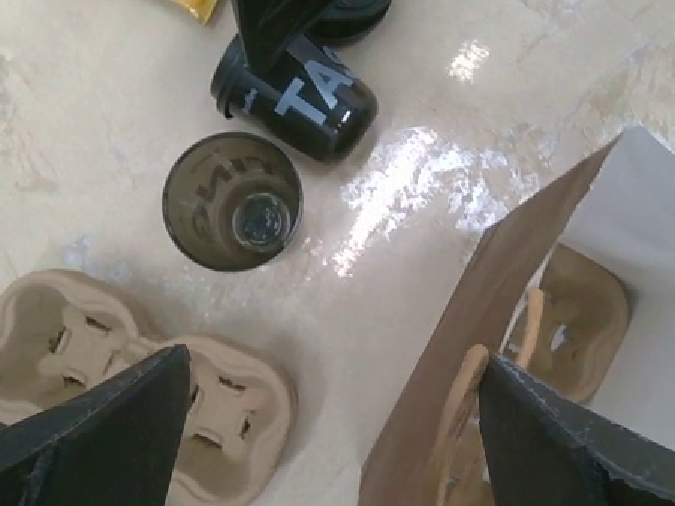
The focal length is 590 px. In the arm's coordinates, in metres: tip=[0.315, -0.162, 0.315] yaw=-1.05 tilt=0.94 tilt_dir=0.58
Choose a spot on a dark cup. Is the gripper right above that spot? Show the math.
Dark cup: at (312, 102)
Where the gripper would land: (378, 335)
Offset right in the picture ≈ -0.041 m
Offset up in the picture ≈ 0.156 m
Picture right, in the arm's axes = (cos(yaw), sin(yaw)) = (cos(-1.05), sin(-1.05)) = (0.498, -0.867)
Picture up, in the arm's axes = (-sin(yaw), cos(yaw)) = (0.867, 0.498)
Move = offset right * picture right + offset up * picture up = -0.041 * (0.498, -0.867) + 0.156 * (0.867, 0.498) = (0.115, 0.113) m
New position = tip + move = (0.315, -0.162) + (0.115, 0.113) = (0.430, -0.049) m
Length of the move = sqrt(0.115^2 + 0.113^2) = 0.161 m
Lined up (within 0.02 m)? 0.161 >= 0.02, so no
